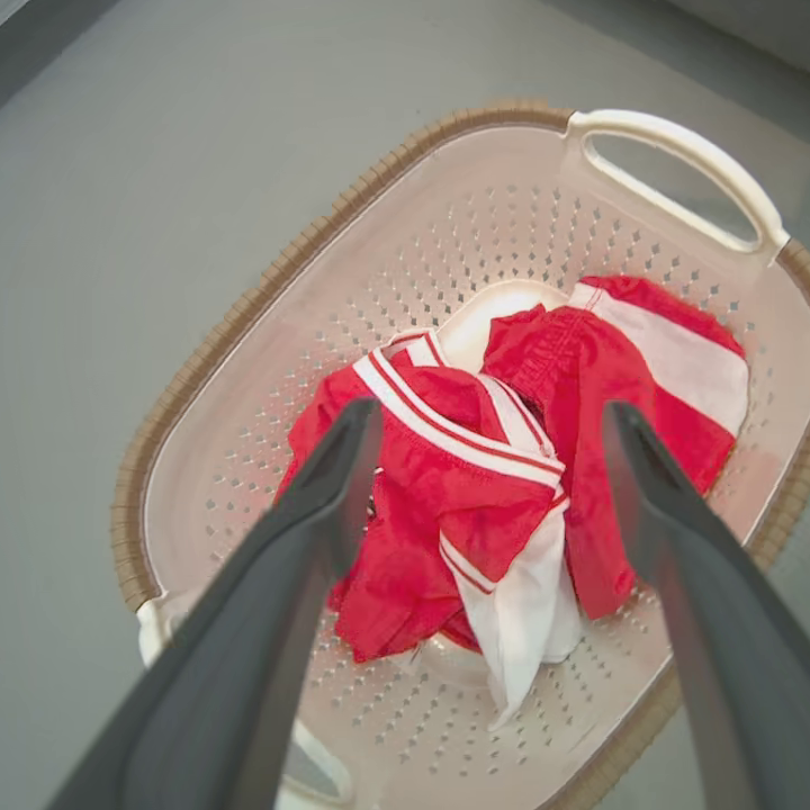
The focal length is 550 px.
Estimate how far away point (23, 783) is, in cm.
34.1
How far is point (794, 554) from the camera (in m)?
0.35
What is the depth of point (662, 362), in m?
0.31
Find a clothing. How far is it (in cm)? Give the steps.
Location: (458, 569)
Opposite edges: (375, 352), (511, 714)
Apparent span = sqrt((511 - 375)**2 + (714 - 352)**2) = 387 px
Physical span ~ 20.0 cm
Depth = focal length * physical span / apparent span = 550 * 20.0 / 387 = 28.4 cm
